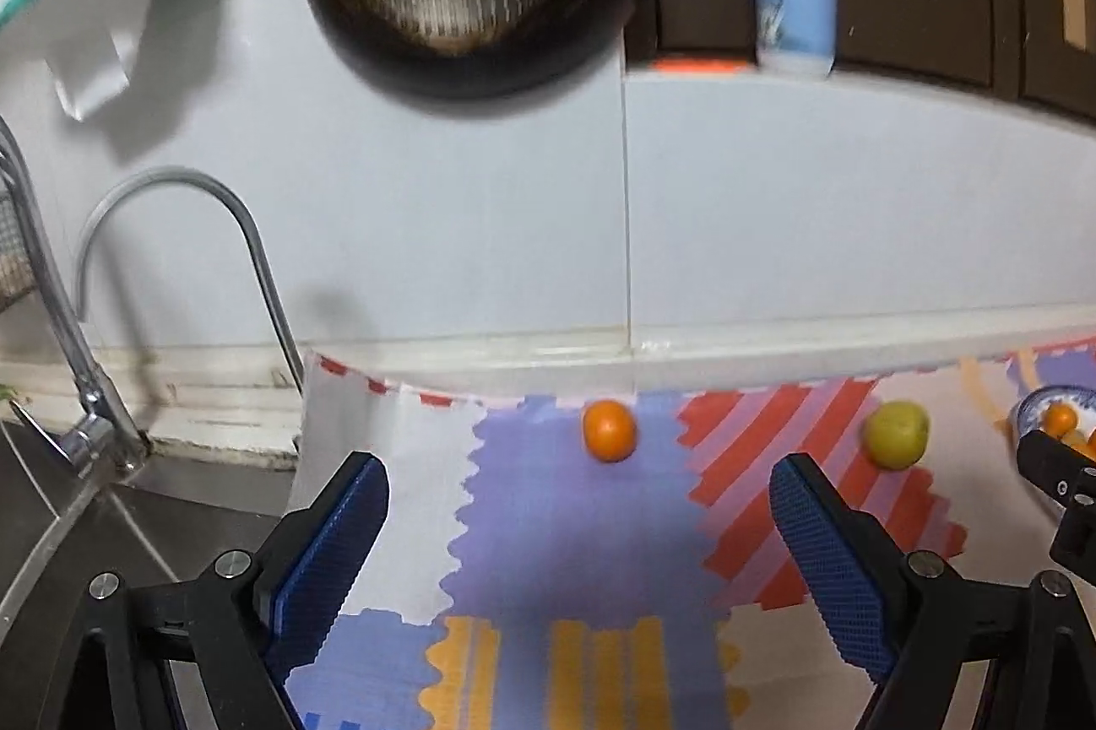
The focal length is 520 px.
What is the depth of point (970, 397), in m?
0.36
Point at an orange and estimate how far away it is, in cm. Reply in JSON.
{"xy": [610, 425], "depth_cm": 33.6}
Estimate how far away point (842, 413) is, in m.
0.37
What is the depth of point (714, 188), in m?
0.34
